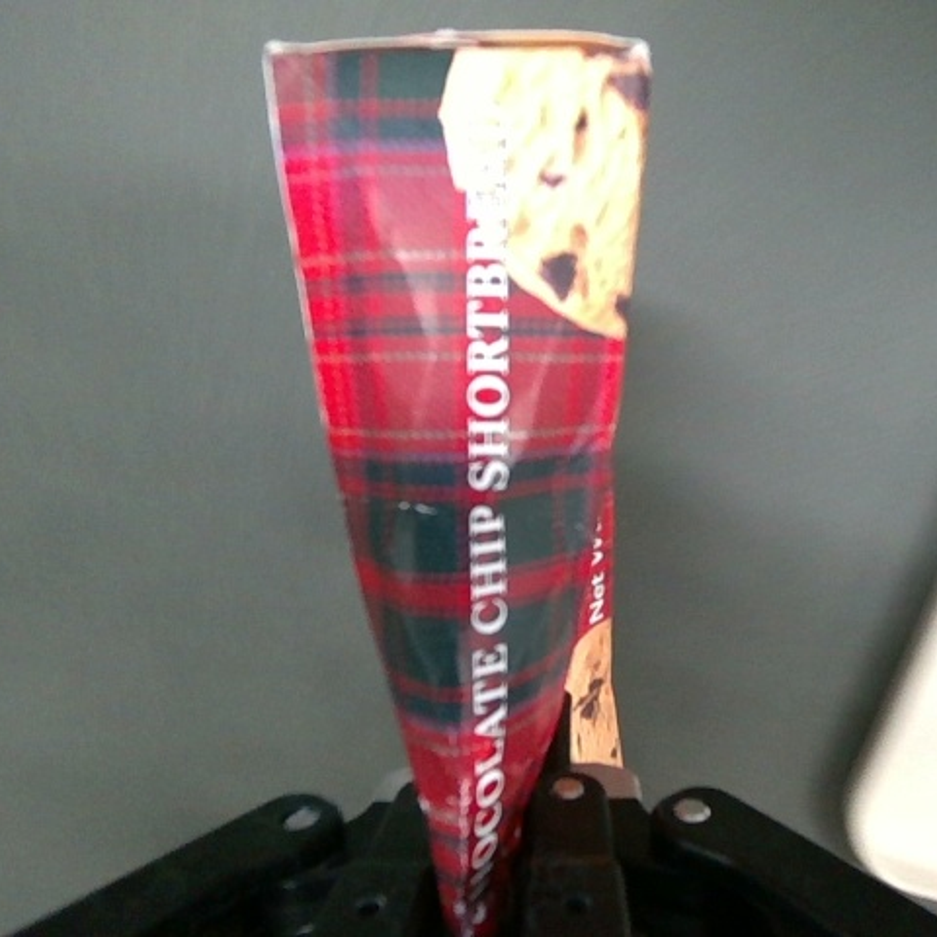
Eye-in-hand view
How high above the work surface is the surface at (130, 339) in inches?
0.0
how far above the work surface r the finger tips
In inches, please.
3.9
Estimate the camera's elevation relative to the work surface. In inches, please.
9.8
